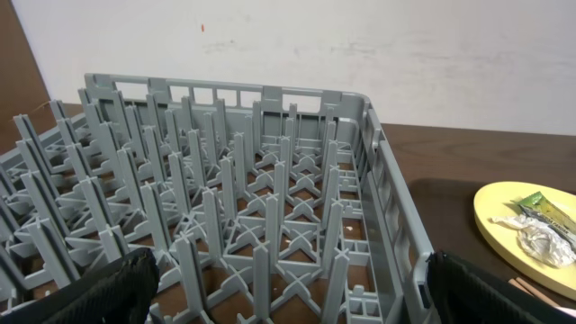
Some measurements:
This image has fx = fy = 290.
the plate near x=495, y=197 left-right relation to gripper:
Right.
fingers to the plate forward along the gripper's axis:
25.4 cm.
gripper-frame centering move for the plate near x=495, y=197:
Right by 27.1 cm / down by 13.8 cm.
